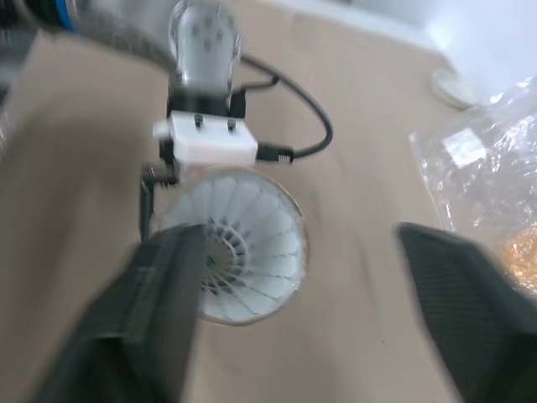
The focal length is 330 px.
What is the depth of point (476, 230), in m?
0.406
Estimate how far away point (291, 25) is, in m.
0.611
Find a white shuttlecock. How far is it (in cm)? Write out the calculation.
Position in the image: (236, 222)
Edge pixels: (209, 172), (274, 311)
Span in the image = sqrt((274 - 209)^2 + (311 - 172)^2) = 153 px
Physical span ≈ 8.0 cm
Depth = focal length * physical span / span in the image = 330 * 8.0 / 153 = 17.3 cm
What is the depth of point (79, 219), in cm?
26.8
